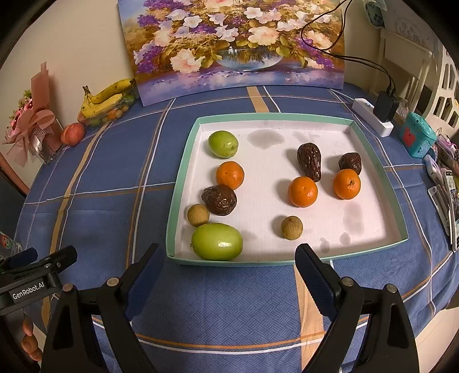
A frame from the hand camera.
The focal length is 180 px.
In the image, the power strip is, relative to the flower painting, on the right.
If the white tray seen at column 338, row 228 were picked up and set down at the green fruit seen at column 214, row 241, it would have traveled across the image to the left.
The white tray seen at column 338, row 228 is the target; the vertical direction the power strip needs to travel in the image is down.
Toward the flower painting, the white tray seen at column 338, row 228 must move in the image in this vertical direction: up.
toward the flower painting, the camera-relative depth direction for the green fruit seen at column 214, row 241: farther
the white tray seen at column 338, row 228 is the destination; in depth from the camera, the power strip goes closer
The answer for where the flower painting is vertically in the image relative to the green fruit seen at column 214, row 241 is up.
